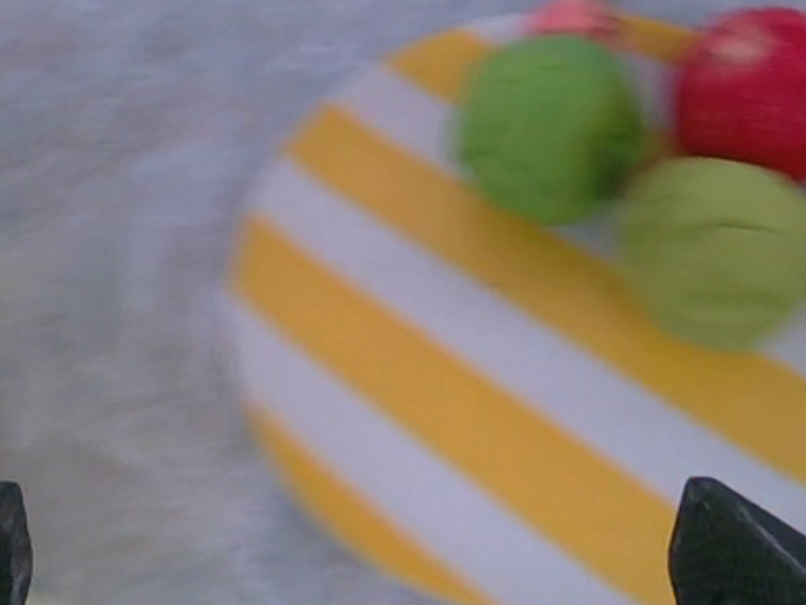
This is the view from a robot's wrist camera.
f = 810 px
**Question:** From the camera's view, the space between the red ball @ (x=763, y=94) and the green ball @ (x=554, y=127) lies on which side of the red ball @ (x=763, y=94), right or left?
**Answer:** Left.

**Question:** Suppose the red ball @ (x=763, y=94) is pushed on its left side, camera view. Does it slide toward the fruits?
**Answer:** No.

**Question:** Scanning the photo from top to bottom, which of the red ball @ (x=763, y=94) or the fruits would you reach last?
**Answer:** The fruits.

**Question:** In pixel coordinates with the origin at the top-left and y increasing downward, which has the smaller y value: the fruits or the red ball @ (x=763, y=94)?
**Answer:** The red ball.

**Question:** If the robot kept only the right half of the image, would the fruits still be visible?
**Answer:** Yes.

